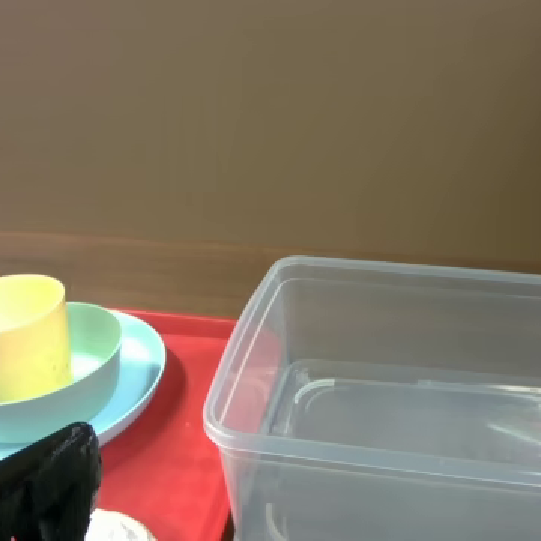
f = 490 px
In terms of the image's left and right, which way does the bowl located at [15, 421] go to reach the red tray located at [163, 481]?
right

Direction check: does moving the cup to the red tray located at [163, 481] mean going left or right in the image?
right

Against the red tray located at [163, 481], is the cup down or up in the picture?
up

